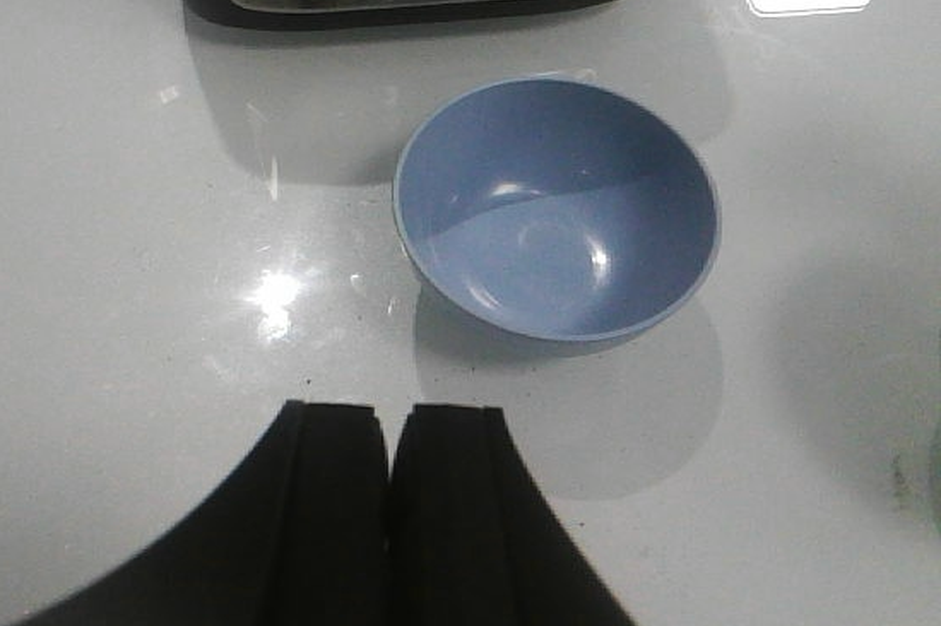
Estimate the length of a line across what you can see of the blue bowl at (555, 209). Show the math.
True size ≈ 13.2 cm
Opposite edges: (396, 210), (717, 210)
Apparent size = 717 − 396 = 321 px
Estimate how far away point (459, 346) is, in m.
0.38
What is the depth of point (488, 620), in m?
0.07
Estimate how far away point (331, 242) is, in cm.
40.5
